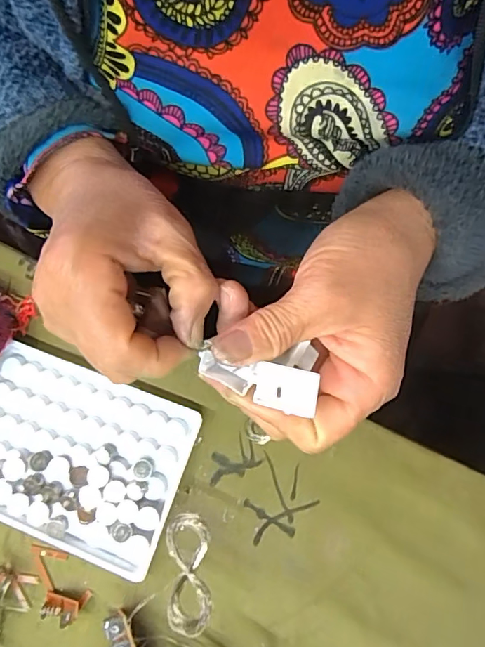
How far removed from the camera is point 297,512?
271mm

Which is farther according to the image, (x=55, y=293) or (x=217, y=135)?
(x=217, y=135)

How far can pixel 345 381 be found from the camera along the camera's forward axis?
0.214m

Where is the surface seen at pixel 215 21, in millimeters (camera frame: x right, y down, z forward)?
(-13, -140, 215)

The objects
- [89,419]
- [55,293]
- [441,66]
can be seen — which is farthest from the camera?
[89,419]

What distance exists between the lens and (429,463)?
27.0cm

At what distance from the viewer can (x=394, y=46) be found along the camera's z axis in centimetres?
21.4

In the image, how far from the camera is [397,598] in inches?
10.35

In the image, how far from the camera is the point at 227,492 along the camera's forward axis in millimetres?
274

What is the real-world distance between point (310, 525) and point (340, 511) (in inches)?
0.69

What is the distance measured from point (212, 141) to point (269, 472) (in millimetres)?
190

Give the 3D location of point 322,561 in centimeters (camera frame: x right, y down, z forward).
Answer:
(4.2, 12.5, 26.6)

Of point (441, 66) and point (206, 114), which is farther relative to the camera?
point (206, 114)

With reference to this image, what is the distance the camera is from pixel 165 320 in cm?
22.5

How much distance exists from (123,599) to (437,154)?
0.915ft

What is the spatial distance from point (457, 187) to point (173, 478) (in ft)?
0.674

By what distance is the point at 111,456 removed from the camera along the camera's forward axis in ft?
0.897

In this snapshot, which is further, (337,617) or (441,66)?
(337,617)

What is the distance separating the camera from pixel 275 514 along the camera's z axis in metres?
0.271

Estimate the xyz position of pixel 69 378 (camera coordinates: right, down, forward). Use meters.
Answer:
(-0.102, 0.032, 0.283)

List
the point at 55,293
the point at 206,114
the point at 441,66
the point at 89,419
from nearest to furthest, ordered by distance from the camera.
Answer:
the point at 55,293
the point at 441,66
the point at 206,114
the point at 89,419

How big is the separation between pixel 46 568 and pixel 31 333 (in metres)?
0.132

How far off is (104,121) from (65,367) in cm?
14.2
